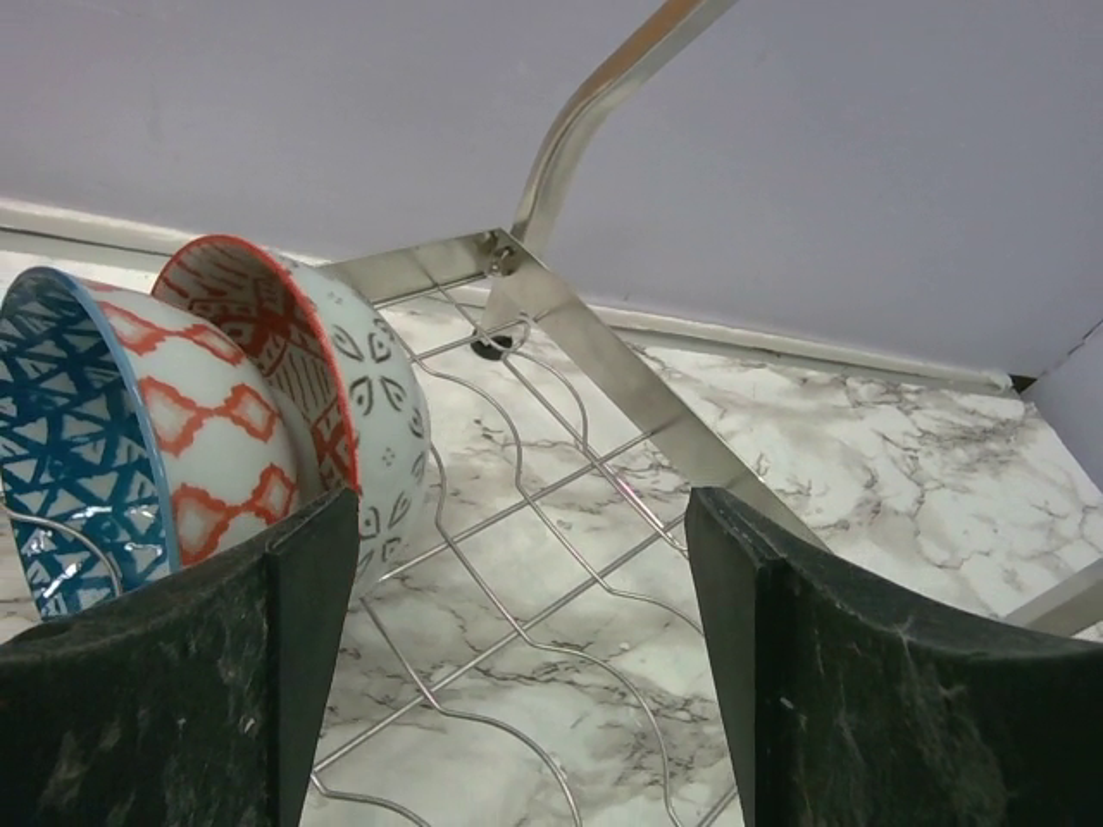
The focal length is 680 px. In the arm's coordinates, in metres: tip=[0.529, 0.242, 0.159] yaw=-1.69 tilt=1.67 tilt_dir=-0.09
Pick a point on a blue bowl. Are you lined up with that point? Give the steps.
Blue bowl: at (69, 448)
Spot straight below the gripper: (428, 733)
Error right in the image ≈ -0.127 m
Error up in the image ≈ 0.047 m
Image right, in the arm's axes = (cos(yaw), sin(yaw)) = (cos(-1.69), sin(-1.69)) = (-0.119, -0.993)
Image up, in the arm's axes = (-sin(yaw), cos(yaw)) = (0.993, -0.119)
Move = error right × image right + error up × image up = -0.127 × (-0.119, -0.993) + 0.047 × (0.993, -0.119) = (0.062, 0.121) m
Target = tip + move = (0.529, 0.242) + (0.062, 0.121) = (0.591, 0.363) m
Distance to move = √(0.062² + 0.121²) = 0.136 m
Lined up (within 0.02 m)? 0.136 ≥ 0.02, so no
